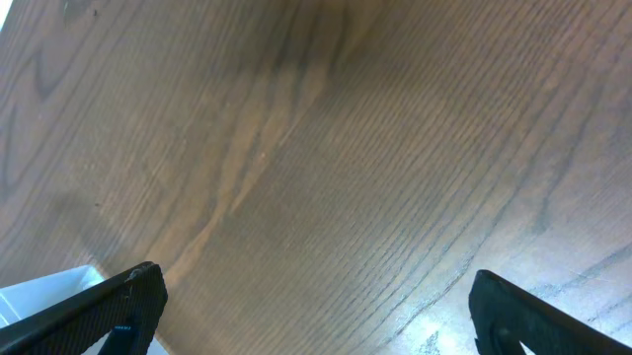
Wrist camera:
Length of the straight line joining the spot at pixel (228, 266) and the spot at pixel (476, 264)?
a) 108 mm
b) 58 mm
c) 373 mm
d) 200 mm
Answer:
d
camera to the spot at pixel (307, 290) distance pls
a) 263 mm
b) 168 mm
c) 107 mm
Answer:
a
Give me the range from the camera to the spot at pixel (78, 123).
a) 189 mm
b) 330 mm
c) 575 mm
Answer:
b
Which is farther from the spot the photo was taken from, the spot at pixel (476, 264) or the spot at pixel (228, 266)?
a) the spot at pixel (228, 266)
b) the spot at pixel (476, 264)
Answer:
a
